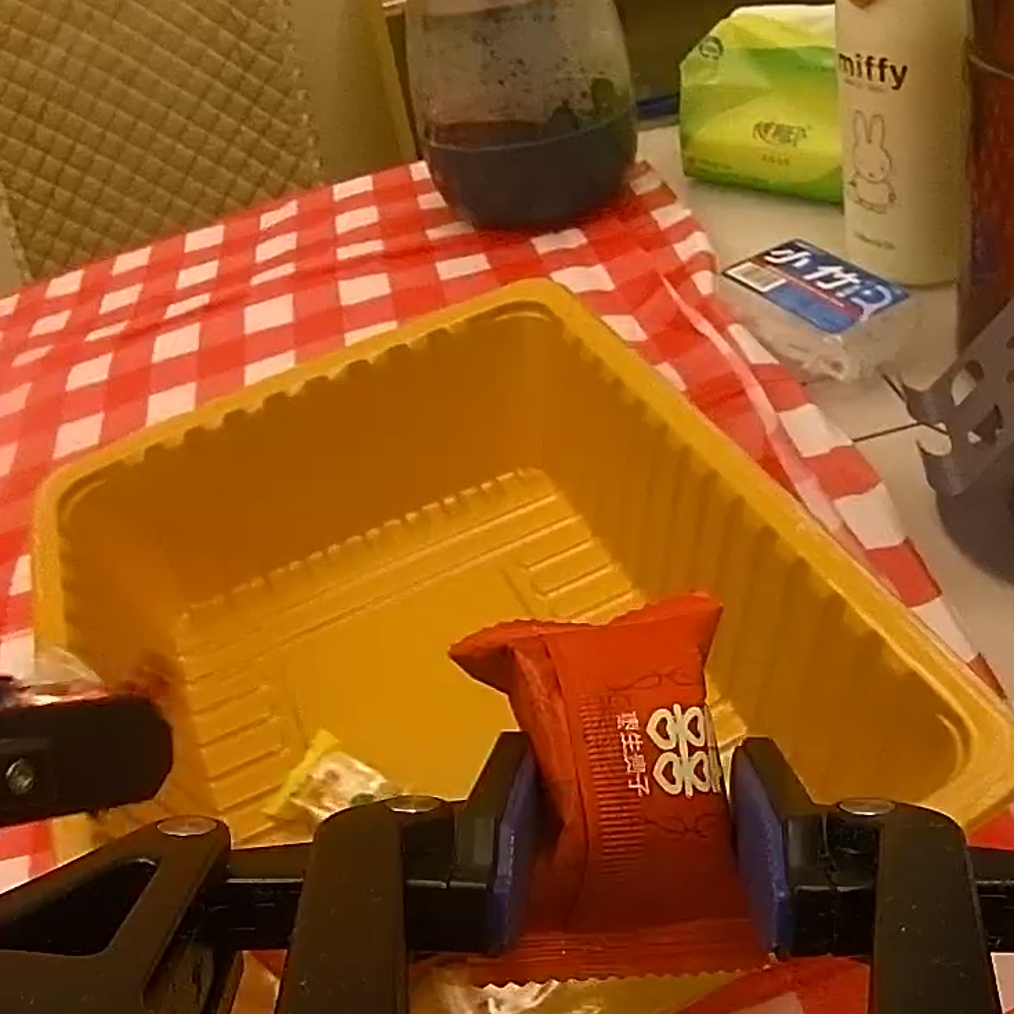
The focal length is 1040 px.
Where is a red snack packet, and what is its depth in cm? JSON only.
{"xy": [634, 888], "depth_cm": 12.6}
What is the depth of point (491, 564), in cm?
36.7
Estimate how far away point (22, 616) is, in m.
0.37
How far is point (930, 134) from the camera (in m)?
0.43
